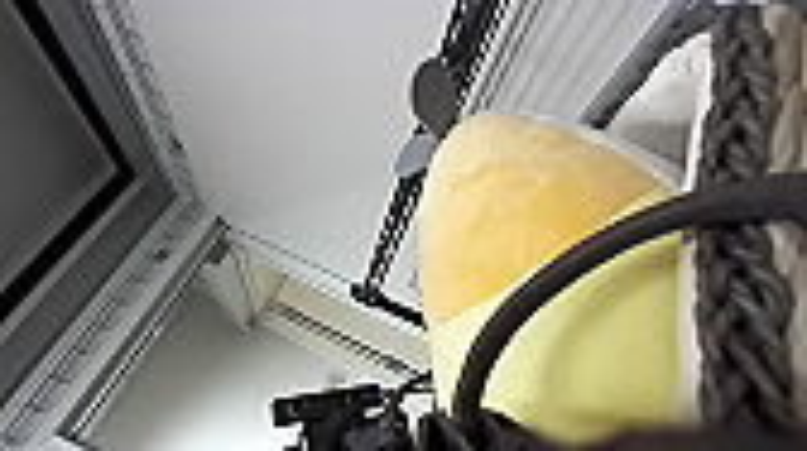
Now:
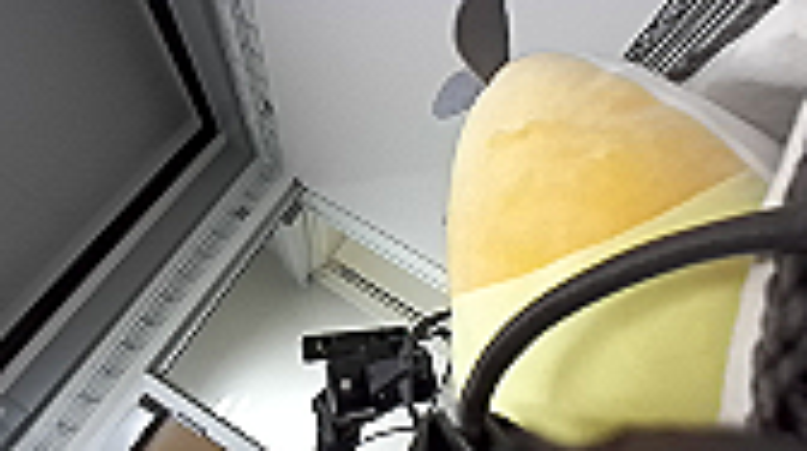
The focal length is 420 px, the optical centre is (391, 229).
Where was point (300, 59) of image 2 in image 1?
[198, 94]
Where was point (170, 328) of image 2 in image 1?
[83, 384]
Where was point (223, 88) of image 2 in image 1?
[129, 131]
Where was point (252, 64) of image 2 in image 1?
[153, 103]
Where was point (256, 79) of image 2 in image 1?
[161, 117]
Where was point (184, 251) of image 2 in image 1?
[99, 299]
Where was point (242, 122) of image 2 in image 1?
[152, 161]
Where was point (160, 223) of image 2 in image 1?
[73, 272]
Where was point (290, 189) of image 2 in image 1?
[213, 228]
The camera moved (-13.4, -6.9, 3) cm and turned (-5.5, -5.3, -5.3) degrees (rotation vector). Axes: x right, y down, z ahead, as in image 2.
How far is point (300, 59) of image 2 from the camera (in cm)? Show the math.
In image 1: (198, 94)
Lens distortion: small
Corrected for the turn = (198, 94) rotated by (5.5, 5.3, 5.3) degrees = (252, 38)
Parallax in x = 252 − 300 = -48 px
Pixels from centre = 252 − 391 = -139 px
Depth = (focal length × move right − pixels from centre × move ahead) ÷ parallax = (420 × (-13.4) − (-139) × 3) ÷ (-48) = (-5628 − (-417)) ÷ (-48) = -5211 ÷ (-48) = 108.6 cm
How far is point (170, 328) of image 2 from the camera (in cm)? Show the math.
In image 1: (83, 384)
Lens distortion: small
Corrected for the turn = (83, 384) rotated by (5.5, 5.3, 5.3) degrees = (136, 307)
Parallax in x = 136 − 170 = -34 px
Pixels from centre = 136 − 391 = -255 px
Depth = (focal length × move right − pixels from centre × move ahead) ÷ parallax = (420 × (-13.4) − (-255) × 3) ÷ (-34) = (-5628 − (-765)) ÷ (-34) = -4863 ÷ (-34) = 143.0 cm
